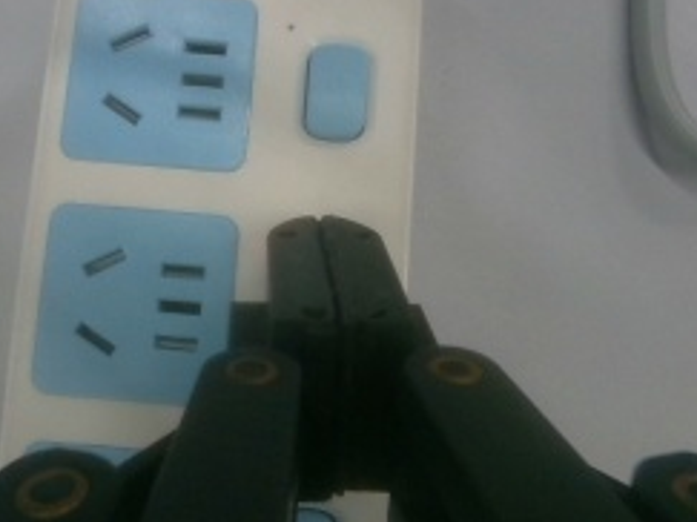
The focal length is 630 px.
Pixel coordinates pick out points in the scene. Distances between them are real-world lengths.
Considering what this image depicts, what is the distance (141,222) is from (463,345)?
7.8 cm

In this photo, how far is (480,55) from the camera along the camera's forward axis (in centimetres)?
15.1

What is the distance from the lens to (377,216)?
11.6cm

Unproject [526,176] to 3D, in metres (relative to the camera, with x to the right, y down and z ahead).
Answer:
(0.041, -0.020, 0.151)

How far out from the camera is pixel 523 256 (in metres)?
0.15

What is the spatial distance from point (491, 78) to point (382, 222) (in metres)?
0.06

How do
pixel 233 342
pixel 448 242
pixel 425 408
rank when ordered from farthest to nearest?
pixel 448 242 → pixel 233 342 → pixel 425 408

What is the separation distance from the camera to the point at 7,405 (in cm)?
10.4

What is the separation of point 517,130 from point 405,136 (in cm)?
4.5

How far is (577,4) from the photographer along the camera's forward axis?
0.16m

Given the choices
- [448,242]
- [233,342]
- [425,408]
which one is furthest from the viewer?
[448,242]

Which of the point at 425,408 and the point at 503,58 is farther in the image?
the point at 503,58

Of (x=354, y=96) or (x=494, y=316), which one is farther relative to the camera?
(x=494, y=316)

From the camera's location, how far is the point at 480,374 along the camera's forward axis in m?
0.07

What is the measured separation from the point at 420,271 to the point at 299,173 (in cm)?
4.4

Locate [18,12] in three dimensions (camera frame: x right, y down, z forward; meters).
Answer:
(-0.077, -0.058, 0.134)

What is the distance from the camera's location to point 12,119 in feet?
0.43

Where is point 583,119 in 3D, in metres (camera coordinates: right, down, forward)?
(0.055, -0.034, 0.154)

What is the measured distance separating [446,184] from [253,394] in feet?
0.30

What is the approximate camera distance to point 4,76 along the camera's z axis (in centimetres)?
13.3

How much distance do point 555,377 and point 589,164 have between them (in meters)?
0.05

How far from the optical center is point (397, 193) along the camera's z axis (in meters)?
0.12
